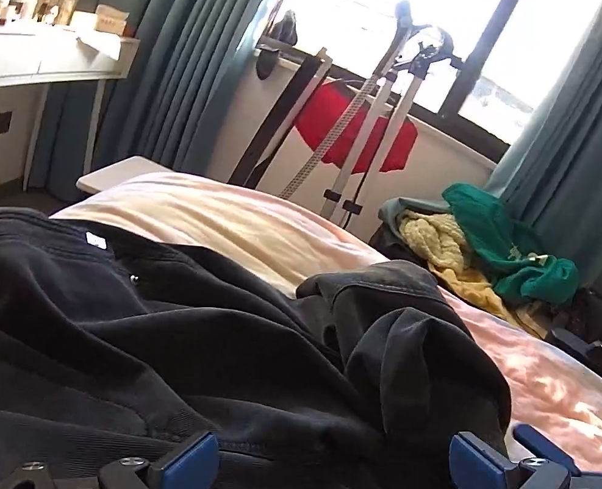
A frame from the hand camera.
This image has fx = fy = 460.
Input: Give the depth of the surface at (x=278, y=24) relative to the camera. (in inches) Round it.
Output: 70 inches.
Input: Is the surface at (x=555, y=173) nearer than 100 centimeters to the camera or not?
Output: No.
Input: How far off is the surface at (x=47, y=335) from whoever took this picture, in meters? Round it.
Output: 0.23 meters.
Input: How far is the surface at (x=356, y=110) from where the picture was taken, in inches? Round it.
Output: 46 inches.
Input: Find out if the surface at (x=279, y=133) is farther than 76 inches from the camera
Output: No.
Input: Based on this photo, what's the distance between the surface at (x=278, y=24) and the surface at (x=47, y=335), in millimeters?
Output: 1844 millimeters.
